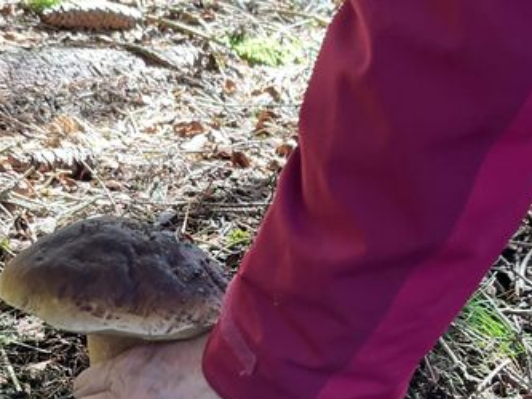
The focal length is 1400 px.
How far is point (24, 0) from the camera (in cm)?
137.3
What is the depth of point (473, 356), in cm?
94.8
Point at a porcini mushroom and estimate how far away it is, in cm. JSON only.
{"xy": [115, 284], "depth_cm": 76.1}
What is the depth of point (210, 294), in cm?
77.7
